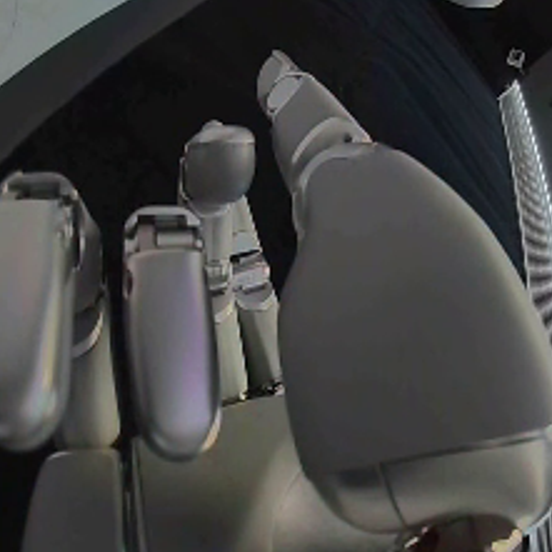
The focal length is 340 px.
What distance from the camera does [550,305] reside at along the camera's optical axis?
1406 mm

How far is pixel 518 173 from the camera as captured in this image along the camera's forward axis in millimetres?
1960

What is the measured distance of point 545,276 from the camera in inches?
58.82

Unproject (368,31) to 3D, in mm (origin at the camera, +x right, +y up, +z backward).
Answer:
(478, 1010, -1511)

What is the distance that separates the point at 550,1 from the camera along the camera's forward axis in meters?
1.823

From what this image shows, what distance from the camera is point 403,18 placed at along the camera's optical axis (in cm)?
177.3

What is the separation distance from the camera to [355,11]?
1.499 meters

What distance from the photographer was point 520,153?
199.9 centimetres

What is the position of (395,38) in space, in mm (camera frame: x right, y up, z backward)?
(686, 1074, -1645)

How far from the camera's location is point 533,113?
80.10 inches

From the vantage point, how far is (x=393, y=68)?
1547 millimetres

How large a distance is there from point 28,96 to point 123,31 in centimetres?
12.3

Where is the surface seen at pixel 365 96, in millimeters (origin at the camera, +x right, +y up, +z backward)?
(399, 633, -1368)
